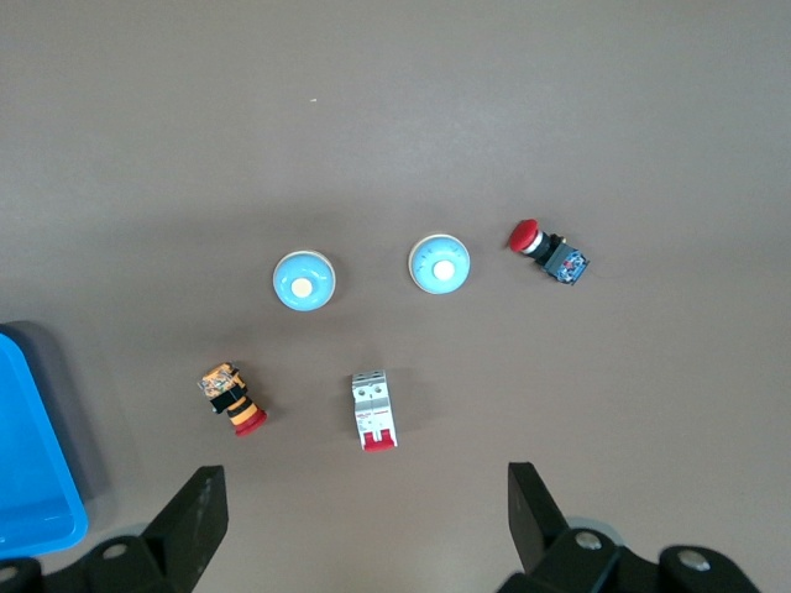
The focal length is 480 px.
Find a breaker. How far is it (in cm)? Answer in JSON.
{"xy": [375, 412], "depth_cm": 48.3}
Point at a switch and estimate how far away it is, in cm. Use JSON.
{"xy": [232, 399], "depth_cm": 50.5}
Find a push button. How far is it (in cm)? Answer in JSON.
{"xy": [546, 251], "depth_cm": 49.1}
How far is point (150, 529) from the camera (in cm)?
11.6
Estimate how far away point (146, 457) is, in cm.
54.5
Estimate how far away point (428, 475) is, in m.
0.577
